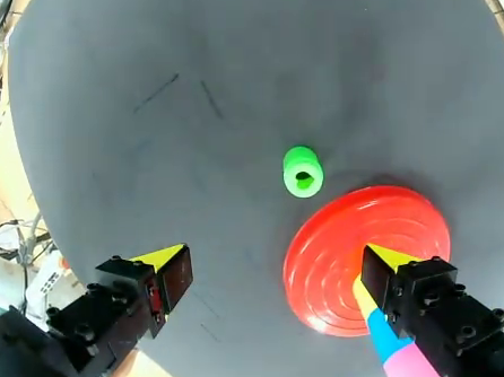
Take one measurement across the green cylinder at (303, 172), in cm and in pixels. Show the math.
Actual size ≈ 2.3 cm
Endpoints: (284, 172), (322, 172)
Size in pixels = 322 - 284 = 38 px
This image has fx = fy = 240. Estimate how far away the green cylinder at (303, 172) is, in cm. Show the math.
Distance = focal length × actual size / size in pixels = 240 × 2.3 / 38 = 14.5 cm
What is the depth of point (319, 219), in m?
0.188
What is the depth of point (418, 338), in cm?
5.7
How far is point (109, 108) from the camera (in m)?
0.186
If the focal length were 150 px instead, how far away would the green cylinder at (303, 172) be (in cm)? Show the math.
Distance = focal length × actual size / size in pixels = 150 × 2.3 / 38 = 9.1 cm
